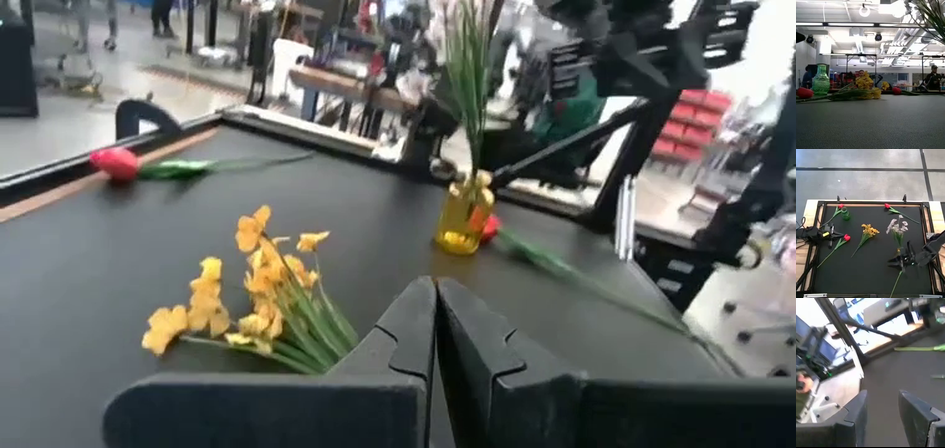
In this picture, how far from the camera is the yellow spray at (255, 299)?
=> 314 mm
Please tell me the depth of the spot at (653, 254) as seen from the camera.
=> 743 mm
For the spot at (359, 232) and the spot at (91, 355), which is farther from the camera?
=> the spot at (359, 232)
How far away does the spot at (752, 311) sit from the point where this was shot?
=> 2720 mm
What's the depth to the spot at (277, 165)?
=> 628 mm
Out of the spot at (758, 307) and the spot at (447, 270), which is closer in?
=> the spot at (447, 270)
